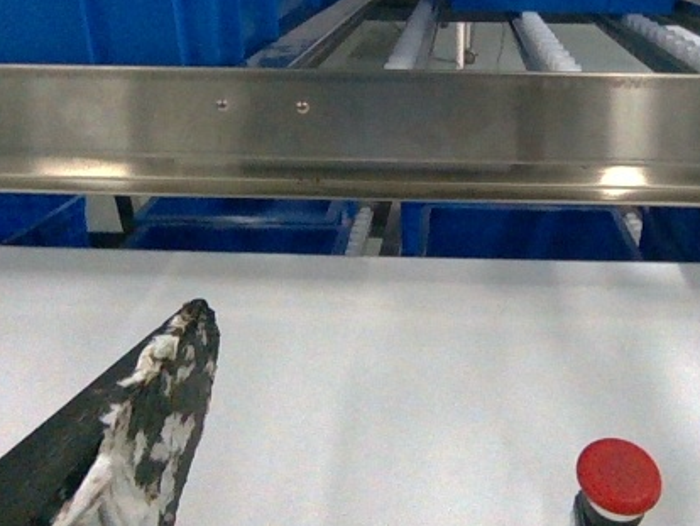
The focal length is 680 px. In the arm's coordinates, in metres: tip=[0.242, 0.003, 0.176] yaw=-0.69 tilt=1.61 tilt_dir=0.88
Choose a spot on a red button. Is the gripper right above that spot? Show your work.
Red button: at (619, 489)
Going straight down, the gripper lands: below the picture
Offset right in the picture ≈ 0.070 m
Offset up in the picture ≈ 0.119 m
Picture right, in the arm's axes = (cos(yaw), sin(yaw)) = (cos(-0.69), sin(-0.69)) = (0.771, -0.637)
Picture up, in the arm's axes = (-sin(yaw), cos(yaw)) = (0.637, 0.771)
Move = offset right · picture right + offset up · picture up = 0.070 · (0.771, -0.637) + 0.119 · (0.637, 0.771) = (0.130, 0.047) m
Goal = tip + move = (0.242, 0.003) + (0.130, 0.047) = (0.372, 0.050) m
Distance to move = √(0.130² + 0.047²) = 0.138 m
Lined up (within 0.02 m)? 0.138 ≥ 0.02, so no
